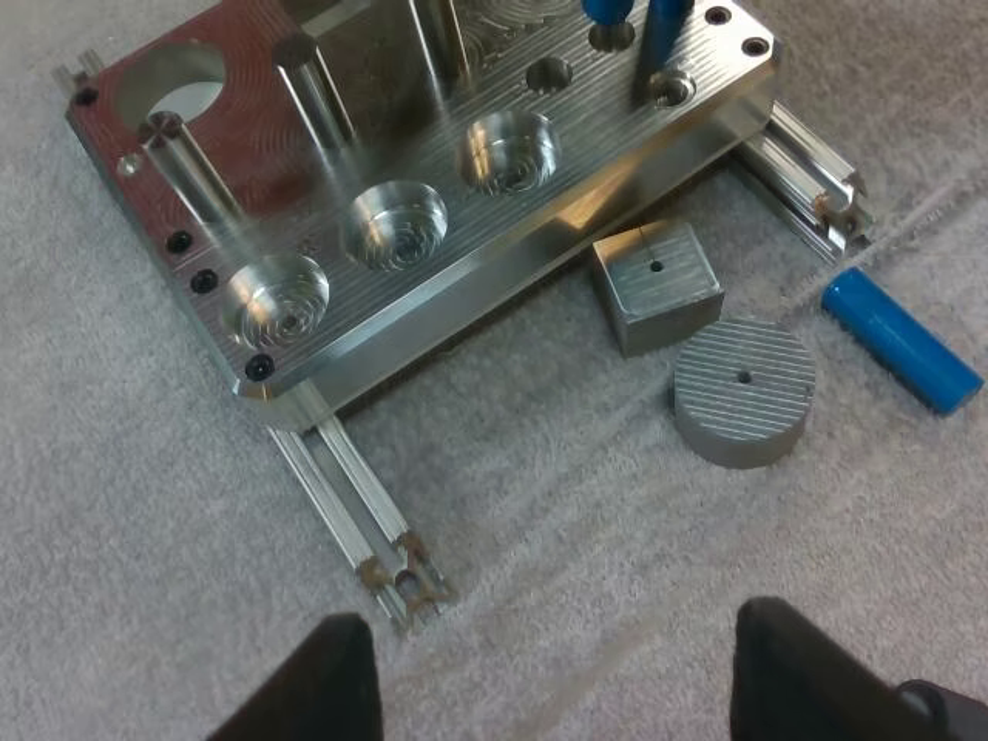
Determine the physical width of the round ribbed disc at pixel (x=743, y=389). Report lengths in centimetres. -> Maybe 4.8 centimetres.
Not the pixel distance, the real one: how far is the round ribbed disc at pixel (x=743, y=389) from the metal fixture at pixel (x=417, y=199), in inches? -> About 5.5 inches apart.
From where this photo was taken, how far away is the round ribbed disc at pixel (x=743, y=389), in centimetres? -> It's 33.4 centimetres away.
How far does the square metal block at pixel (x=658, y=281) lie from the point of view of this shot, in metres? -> About 0.357 metres from the camera.
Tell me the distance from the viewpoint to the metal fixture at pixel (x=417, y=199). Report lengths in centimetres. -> It's roughly 35.6 centimetres from the lens.
